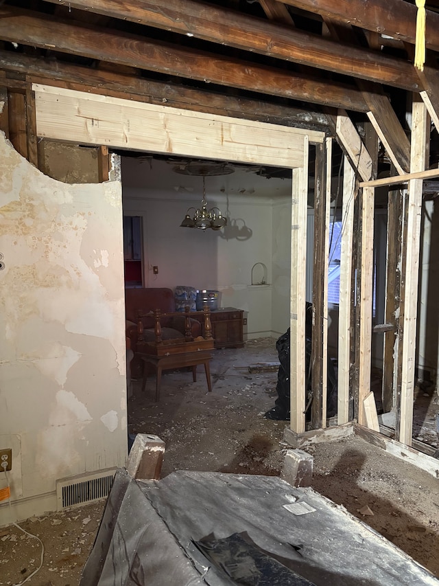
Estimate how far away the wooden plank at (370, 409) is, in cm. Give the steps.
Endpoints: (369, 392), (376, 431)
Real span ≈ 34.3 cm
Span in the image = √((376 − 369)² + (431 − 392)²) = 40 px
Focal length ≈ 430 px
Distance from the camera = focal length × real span / span in the image = 430 × 34.3 / 40 = 368.7 cm
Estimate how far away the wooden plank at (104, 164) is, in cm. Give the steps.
Endpoints: (103, 145), (104, 182)
Real span ≈ 22.9 cm
Span in the image = √((104 − 103)² + (182 − 145)²) = 37 px
Distance from the camera = focal length × real span / span in the image = 430 × 22.9 / 37 = 266.1 cm
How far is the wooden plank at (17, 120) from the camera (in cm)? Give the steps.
Endpoints: (18, 91), (20, 154)
Real span ≈ 35.8 cm
Span in the image = √((20 − 18)² + (154 − 91)²) = 63 px
Distance from the camera = focal length × real span / span in the image = 430 × 35.8 / 63 = 244.3 cm
